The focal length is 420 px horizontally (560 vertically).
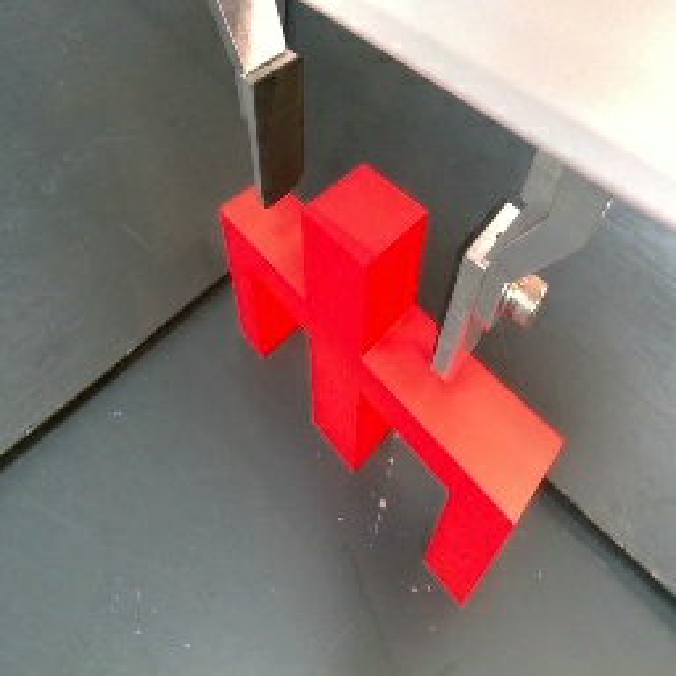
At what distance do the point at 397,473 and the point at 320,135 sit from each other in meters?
0.163

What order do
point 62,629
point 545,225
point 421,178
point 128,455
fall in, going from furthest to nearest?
point 421,178 → point 128,455 → point 62,629 → point 545,225

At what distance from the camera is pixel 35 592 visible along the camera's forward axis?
0.174 metres

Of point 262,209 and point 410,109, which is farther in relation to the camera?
point 410,109

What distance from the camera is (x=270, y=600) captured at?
0.565 feet

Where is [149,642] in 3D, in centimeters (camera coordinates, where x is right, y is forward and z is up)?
(-7.3, 16.4, -9.1)

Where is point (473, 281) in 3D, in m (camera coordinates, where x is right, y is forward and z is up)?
(0.040, 0.114, 0.012)

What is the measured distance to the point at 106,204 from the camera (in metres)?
0.221

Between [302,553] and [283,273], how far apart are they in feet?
0.302

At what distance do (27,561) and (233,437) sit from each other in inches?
3.79

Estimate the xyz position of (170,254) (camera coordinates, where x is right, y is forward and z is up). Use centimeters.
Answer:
(-9.2, 23.9, 3.7)

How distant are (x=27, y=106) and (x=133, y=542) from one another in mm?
168

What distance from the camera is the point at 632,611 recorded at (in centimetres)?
16.9

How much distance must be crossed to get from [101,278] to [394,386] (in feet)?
0.549

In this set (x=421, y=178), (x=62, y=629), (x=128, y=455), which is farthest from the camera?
(x=421, y=178)

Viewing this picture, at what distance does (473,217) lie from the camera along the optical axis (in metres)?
0.210

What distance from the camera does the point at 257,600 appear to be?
17.2 cm

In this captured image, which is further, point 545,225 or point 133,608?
point 133,608

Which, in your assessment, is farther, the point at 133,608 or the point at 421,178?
the point at 421,178

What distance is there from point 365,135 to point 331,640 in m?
0.200

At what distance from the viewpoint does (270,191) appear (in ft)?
0.541

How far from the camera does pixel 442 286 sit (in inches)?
8.49

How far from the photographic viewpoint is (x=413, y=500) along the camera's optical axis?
193 mm
